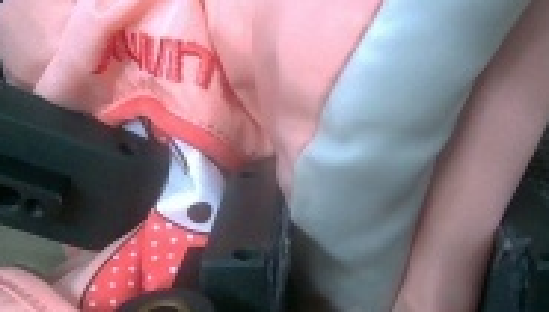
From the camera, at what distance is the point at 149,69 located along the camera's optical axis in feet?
0.305

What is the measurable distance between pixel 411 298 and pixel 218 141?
3.4 centimetres

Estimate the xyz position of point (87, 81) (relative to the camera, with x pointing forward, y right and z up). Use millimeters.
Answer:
(96, -27, 11)

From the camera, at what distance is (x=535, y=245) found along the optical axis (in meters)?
0.074

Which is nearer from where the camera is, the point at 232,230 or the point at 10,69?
the point at 232,230

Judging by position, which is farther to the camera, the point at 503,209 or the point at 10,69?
the point at 10,69

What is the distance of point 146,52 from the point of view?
9.3 cm

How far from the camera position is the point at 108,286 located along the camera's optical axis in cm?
8.7

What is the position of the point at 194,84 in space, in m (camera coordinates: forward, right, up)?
(0.091, -0.011, 0.010)

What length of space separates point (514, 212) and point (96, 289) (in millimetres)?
57

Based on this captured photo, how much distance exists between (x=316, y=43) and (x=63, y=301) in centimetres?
4.7

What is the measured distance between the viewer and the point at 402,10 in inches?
2.59

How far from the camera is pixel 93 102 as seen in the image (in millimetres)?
98

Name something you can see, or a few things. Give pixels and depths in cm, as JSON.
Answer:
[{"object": "glove", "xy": [378, 52], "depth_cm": 6.8}]

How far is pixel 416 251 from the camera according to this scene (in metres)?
0.080

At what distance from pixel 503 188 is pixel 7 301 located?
65mm

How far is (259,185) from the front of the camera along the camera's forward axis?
0.281 feet
